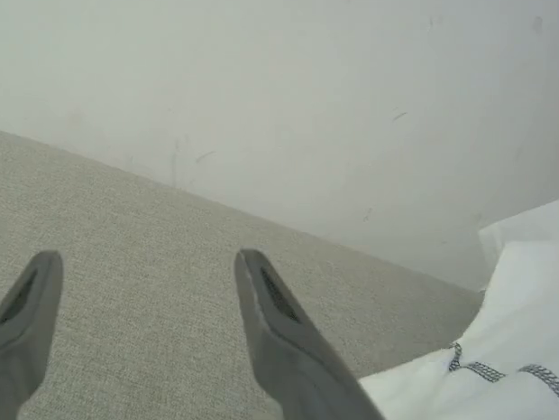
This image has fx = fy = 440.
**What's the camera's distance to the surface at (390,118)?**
560 millimetres.

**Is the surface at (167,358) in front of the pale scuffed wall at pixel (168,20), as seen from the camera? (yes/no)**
Yes.

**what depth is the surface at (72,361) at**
208 millimetres.

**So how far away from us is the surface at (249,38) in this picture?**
508 millimetres.

